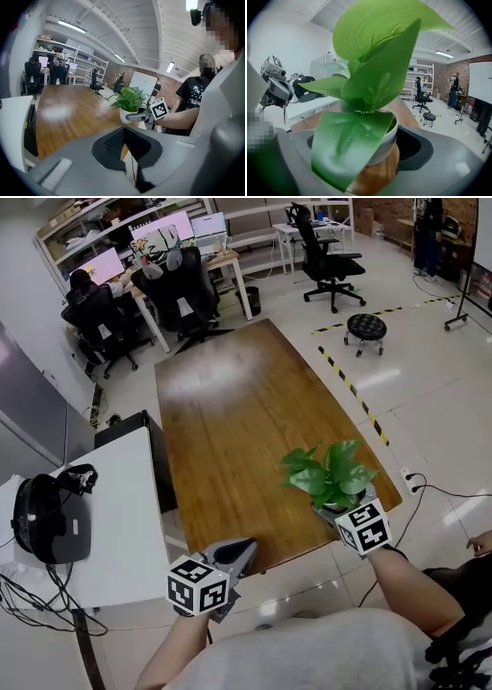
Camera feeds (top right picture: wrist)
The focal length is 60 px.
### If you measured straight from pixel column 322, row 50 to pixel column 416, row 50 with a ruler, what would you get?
It's about 388.1 cm.

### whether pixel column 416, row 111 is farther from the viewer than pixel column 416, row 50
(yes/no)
no

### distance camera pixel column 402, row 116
Estimated at 30.3 cm.

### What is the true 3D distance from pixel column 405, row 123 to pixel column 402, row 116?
Best guess: 6.3 cm.

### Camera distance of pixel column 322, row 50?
Approximately 111.0 cm.

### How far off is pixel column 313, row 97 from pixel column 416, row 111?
Straight line: 260.9 cm.

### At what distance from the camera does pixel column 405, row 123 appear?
About 24.4 cm from the camera.

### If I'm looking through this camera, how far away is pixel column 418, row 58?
About 247.6 cm.

